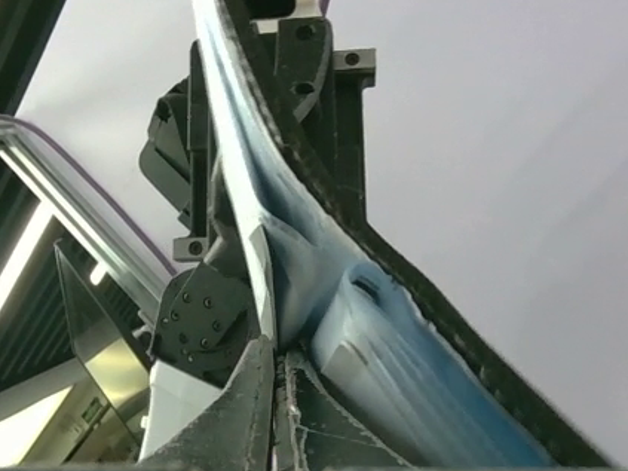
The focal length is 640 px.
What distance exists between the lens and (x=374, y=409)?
126 millimetres

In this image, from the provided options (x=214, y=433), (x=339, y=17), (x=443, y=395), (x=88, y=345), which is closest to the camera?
(x=214, y=433)

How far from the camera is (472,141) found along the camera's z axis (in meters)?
0.62

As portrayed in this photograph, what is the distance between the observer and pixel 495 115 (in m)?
0.60

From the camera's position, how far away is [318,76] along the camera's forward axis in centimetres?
24.5

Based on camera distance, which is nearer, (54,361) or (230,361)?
(230,361)

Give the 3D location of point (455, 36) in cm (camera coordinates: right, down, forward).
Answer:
(12.8, -18.1, 60.6)

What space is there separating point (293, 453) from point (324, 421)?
0.044 feet

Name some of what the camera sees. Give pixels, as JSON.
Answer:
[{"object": "credit card", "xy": [248, 232]}]

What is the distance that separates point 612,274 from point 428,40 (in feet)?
0.89

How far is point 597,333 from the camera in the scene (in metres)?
0.60

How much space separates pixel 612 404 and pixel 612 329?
0.07 m

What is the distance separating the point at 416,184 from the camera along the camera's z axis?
0.65 m

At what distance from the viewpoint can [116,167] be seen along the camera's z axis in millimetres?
799

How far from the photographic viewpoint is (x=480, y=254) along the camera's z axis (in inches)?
24.87

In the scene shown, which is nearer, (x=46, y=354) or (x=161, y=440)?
(x=161, y=440)

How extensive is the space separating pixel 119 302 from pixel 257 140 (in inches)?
27.54

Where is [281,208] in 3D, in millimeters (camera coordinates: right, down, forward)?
(-7, -6, 139)
